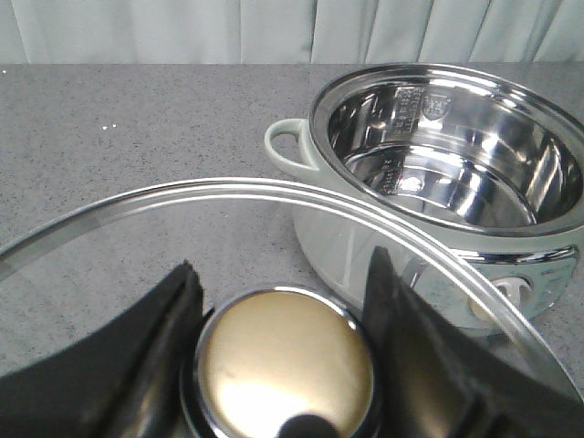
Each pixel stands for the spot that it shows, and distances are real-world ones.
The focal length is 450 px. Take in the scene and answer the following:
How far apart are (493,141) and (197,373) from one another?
42.0 centimetres

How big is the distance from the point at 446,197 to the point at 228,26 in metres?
0.422

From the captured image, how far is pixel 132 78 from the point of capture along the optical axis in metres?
0.667

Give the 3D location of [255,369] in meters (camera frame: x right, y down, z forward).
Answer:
(-0.008, 0.035, 0.094)

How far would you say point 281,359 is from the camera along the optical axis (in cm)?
9.6

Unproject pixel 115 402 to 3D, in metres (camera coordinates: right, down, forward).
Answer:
(-0.027, 0.031, 0.068)

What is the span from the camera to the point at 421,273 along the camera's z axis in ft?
0.920

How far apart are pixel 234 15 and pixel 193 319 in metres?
0.644

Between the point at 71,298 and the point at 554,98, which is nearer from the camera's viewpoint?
the point at 71,298

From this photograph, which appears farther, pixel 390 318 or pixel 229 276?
pixel 229 276

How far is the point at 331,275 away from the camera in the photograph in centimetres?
35.8

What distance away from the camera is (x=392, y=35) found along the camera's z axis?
0.739 meters

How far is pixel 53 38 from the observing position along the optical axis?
0.656 meters

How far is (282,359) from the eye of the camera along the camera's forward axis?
9.6 cm

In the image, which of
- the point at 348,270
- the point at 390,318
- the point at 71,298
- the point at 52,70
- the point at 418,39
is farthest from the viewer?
the point at 418,39

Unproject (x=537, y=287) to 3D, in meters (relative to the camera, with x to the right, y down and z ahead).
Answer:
(0.165, 0.060, 0.305)

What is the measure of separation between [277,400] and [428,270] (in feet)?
0.679

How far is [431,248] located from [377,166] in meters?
0.263

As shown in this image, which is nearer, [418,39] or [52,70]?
[52,70]

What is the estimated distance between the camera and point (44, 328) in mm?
354

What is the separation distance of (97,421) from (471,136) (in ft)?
1.490

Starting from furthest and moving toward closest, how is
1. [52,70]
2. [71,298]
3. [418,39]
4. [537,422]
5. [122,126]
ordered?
[418,39], [52,70], [122,126], [71,298], [537,422]

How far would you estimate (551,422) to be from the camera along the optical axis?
0.061m
